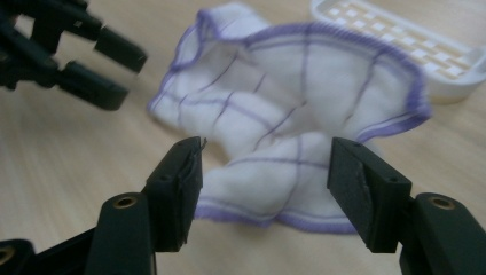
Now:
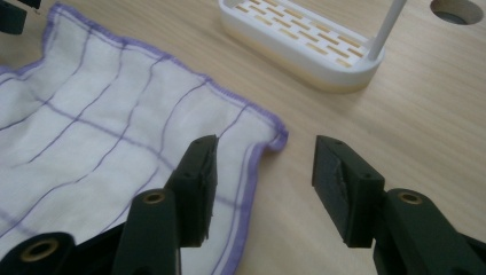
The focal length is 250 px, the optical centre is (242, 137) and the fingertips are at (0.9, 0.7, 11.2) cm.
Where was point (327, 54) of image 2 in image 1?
[425, 65]
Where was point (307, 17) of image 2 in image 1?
[400, 25]
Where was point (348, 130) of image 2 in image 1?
[453, 141]
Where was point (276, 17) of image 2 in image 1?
[367, 26]
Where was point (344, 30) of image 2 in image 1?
[441, 39]
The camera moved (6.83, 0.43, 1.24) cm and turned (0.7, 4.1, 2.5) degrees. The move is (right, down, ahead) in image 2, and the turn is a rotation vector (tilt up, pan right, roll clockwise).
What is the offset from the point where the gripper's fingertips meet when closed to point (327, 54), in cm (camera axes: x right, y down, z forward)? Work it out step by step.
In image 1: (425, 65)
Lens distortion: small
Corrected for the turn = (425, 65) rotated by (-0.7, -4.1, -2.5) degrees = (395, 64)
Parallax in x = 395 - 327 = 68 px
Pixels from centre = 395 - 242 = 153 px
Depth = (focal length * move right - pixels from centre * move ahead) / parallax = (250 * 6.83 - 153 * 1.24) / 68 = (1707.5 - 189.72) / 68 = 1517.78 / 68 = 22.3 cm
Right of the camera = (x - centre x) * depth / focal length = (327 - 242) * 22.3 / 250 = 7.6 cm
Down from the camera = (y - centre y) * depth / focal length = (54 - 137) * 22.3 / 250 = -7.4 cm
From the fingertips = (right, down, depth) - fingertips = (7.6, -7.4, 22.3) - (0.9, 0.7, 11.2) = (6.7, -8.1, 11.1) cm
Is that point where the fingertips would close? no
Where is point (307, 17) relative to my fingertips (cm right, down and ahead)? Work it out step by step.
In image 1: (400, 25)
Lens distortion: small
Corrected for the turn = (400, 25) rotated by (-0.7, -4.1, -2.5) degrees = (371, 27)
Parallax in x = 371 - 307 = 64 px
Pixels from centre = 371 - 242 = 129 px
Depth = (focal length * move right - pixels from centre * move ahead) / parallax = (250 * 6.83 - 129 * 1.24) / 64 = (1707.5 - 159.96) / 64 = 1547.54 / 64 = 24.2 cm
Right of the camera = (x - centre x) * depth / focal length = (307 - 242) * 24.2 / 250 = 6.3 cm
Down from the camera = (y - centre y) * depth / focal length = (17 - 137) * 24.2 / 250 = -11.6 cm
From the fingertips = (right, down, depth) - fingertips = (6.3, -11.6, 24.2) - (0.9, 0.7, 11.2) = (5.4, -12.3, 13.0) cm
Is that point where the fingertips would close? no
